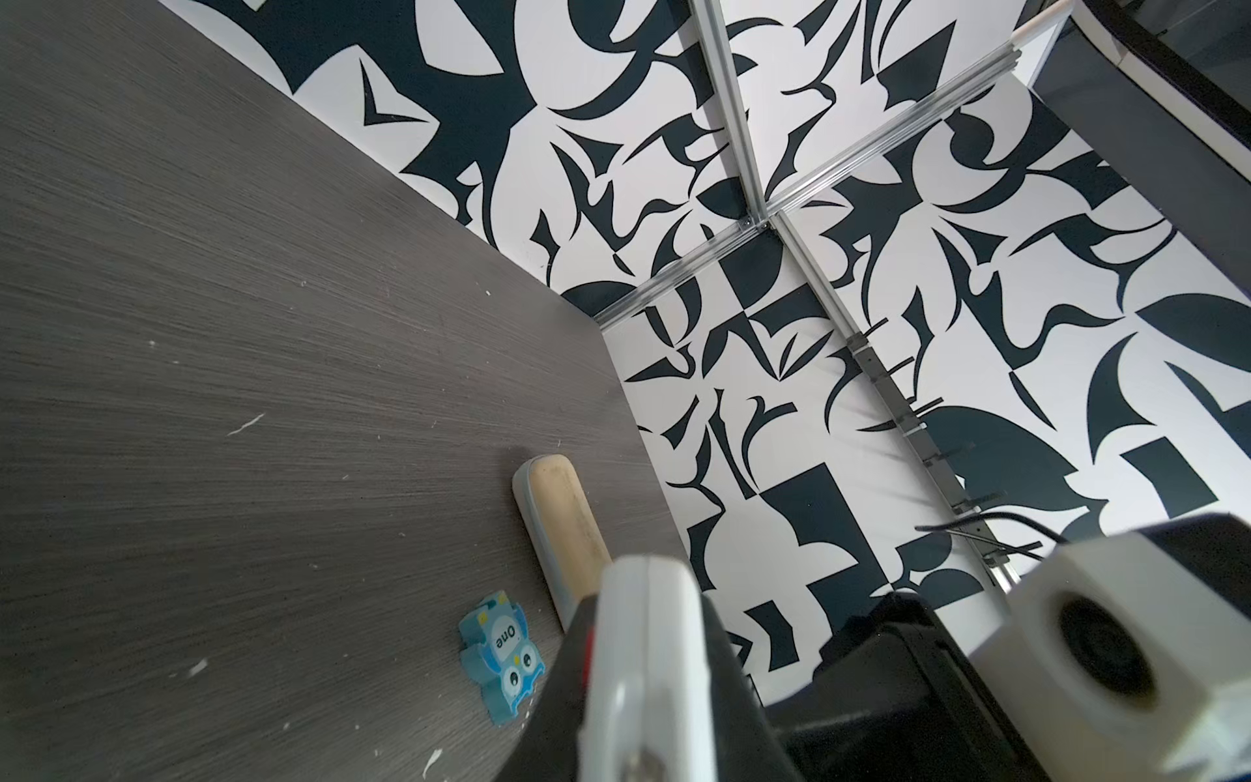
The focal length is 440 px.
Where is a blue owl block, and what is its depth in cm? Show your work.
Pixel: (502, 661)
Opposite edges: (475, 608), (524, 697)
Apparent span = √((524 − 475)² + (697 − 608)²) = 102 px
True span ≈ 6.9 cm
Depth = focal length × true span ÷ apparent span = 440 × 6.9 ÷ 102 = 29.8 cm
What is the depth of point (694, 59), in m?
0.599
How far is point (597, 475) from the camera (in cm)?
62.6
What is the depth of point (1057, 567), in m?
0.104
